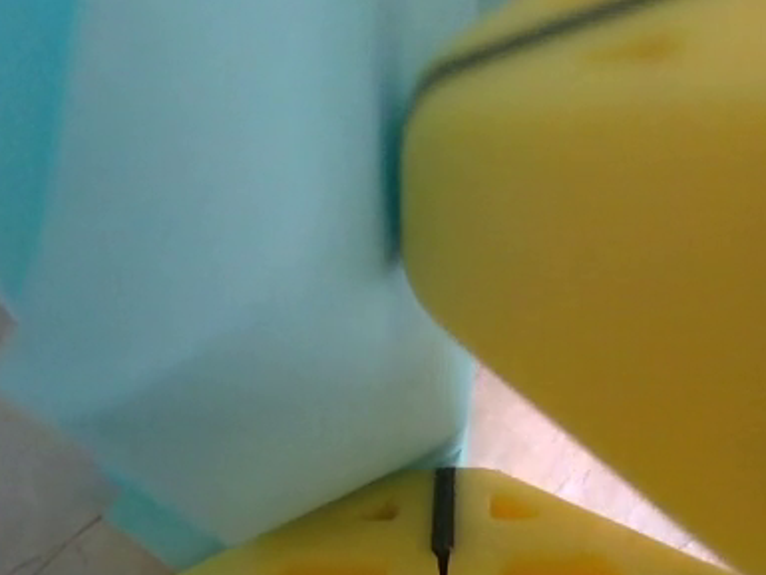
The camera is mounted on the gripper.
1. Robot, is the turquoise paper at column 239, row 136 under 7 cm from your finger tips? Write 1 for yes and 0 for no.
1
